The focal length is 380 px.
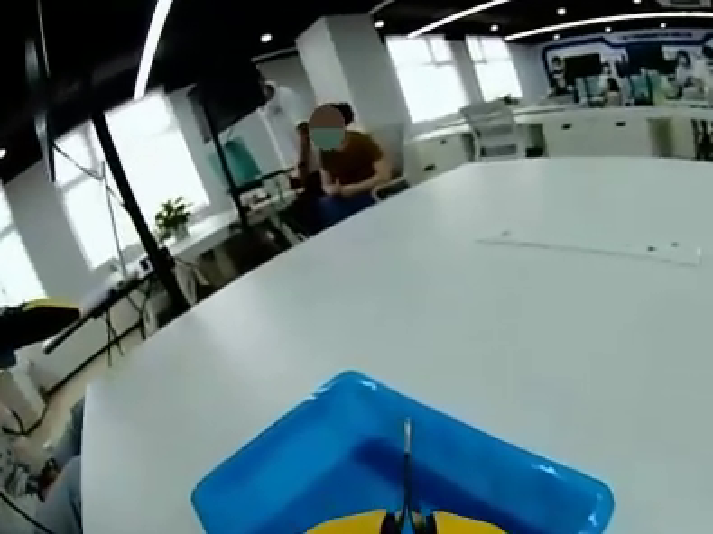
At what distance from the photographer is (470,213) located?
62.2 centimetres

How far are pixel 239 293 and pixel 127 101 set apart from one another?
4.23m

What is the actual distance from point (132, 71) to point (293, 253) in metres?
3.87

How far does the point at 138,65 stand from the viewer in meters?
3.06

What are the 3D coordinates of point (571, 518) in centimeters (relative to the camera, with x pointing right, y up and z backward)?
(8.0, -9.4, -10.3)

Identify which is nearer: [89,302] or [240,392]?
[240,392]

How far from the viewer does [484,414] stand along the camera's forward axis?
21.6 cm

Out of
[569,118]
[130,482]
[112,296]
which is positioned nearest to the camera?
[130,482]

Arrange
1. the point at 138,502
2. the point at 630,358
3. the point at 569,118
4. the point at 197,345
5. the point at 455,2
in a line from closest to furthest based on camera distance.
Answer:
1. the point at 630,358
2. the point at 138,502
3. the point at 197,345
4. the point at 569,118
5. the point at 455,2

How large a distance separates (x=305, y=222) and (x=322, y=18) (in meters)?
2.62

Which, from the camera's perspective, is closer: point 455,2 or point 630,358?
point 630,358

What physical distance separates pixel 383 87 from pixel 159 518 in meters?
4.34

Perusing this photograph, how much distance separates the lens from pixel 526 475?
121mm

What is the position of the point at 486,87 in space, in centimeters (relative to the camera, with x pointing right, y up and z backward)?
(200.7, 305.2, -554.3)

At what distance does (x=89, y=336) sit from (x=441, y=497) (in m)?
4.43

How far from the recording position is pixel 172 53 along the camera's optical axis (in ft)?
10.63

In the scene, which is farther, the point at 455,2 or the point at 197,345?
the point at 455,2

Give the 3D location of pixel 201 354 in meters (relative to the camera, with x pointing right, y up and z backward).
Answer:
(-0.210, -0.109, -0.471)

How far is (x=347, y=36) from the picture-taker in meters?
3.58

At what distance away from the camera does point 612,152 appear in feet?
6.46

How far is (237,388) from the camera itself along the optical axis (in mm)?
356

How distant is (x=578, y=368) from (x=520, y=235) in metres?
0.28

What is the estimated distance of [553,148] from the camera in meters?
2.32
